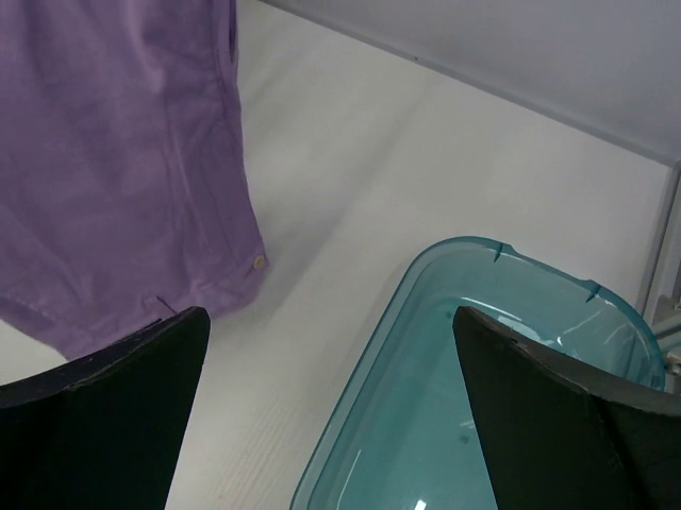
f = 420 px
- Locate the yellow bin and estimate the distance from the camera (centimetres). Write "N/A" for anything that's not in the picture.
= N/A
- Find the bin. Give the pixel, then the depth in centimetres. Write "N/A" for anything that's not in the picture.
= (x=410, y=393), 44.7 cm
